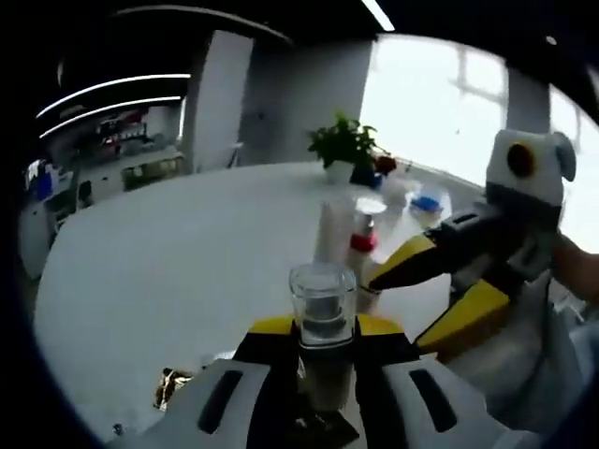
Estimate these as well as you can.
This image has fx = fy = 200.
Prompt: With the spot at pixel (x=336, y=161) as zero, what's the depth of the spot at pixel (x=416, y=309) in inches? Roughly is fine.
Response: about -23 inches

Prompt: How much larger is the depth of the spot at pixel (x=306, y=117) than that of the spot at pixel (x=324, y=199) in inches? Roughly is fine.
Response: about 67 inches

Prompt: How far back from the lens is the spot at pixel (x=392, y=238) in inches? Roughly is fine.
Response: about 21 inches

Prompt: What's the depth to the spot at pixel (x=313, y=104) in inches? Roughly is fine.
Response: about 91 inches

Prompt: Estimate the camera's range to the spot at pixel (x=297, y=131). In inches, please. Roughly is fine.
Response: about 101 inches

